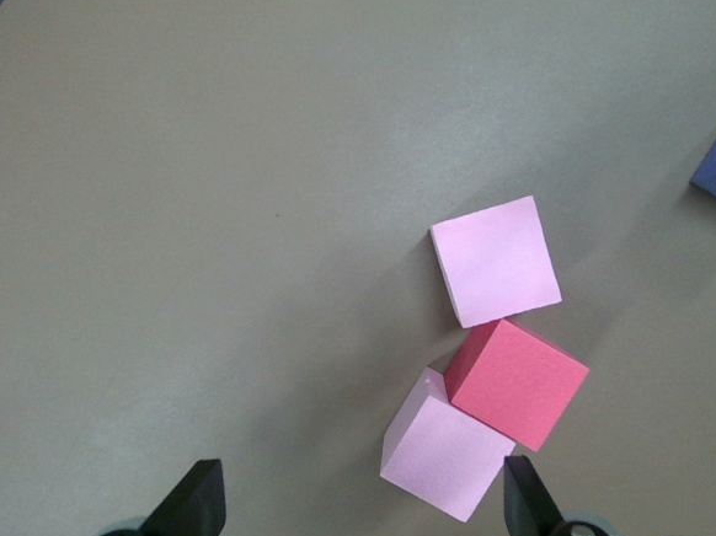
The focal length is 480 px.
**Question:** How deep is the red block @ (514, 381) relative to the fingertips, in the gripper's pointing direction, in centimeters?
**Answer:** 11.1 centimeters ahead.

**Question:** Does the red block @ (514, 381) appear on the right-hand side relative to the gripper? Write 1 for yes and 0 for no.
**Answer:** 1

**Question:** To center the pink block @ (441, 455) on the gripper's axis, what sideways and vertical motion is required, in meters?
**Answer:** Shift 0.038 meters to the right and 0.051 meters down.

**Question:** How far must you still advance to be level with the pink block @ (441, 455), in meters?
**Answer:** The pink block @ (441, 455): 0.112 meters.

